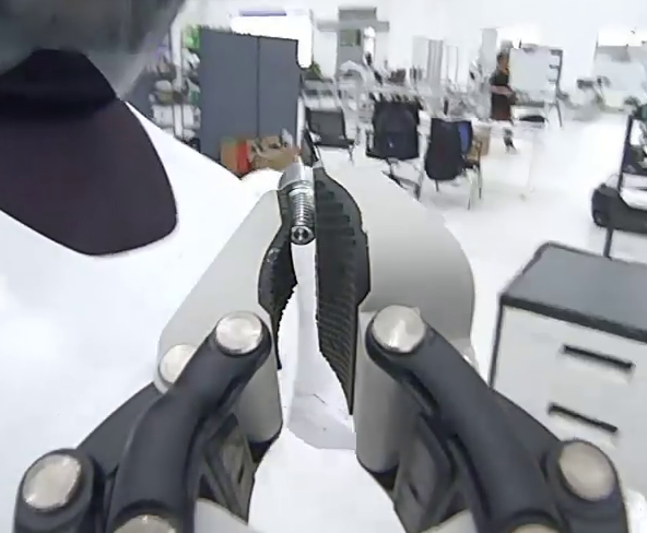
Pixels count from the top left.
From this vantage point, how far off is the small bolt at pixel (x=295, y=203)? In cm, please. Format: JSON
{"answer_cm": 12.3}
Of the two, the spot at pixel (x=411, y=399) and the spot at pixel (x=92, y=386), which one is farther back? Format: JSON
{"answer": "spot at pixel (x=92, y=386)"}
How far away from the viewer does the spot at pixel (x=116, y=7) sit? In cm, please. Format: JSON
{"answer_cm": 23.5}
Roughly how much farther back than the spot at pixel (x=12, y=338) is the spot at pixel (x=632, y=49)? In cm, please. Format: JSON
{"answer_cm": 572.0}
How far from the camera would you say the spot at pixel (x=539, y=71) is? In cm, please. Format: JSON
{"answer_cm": 572.5}
